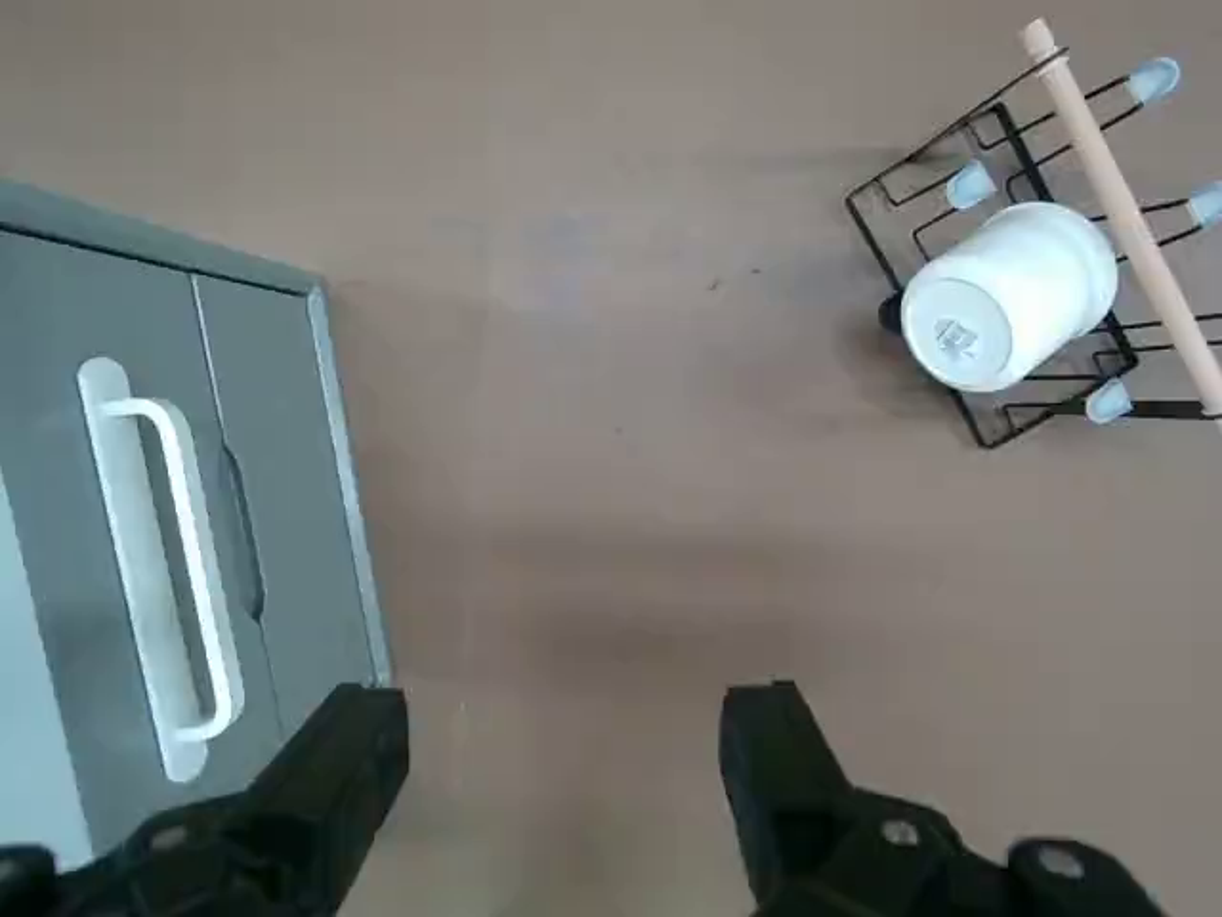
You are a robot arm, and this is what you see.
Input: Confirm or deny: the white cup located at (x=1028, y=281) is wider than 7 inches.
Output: no
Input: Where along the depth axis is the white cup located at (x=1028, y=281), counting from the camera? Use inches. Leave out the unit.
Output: 16.1
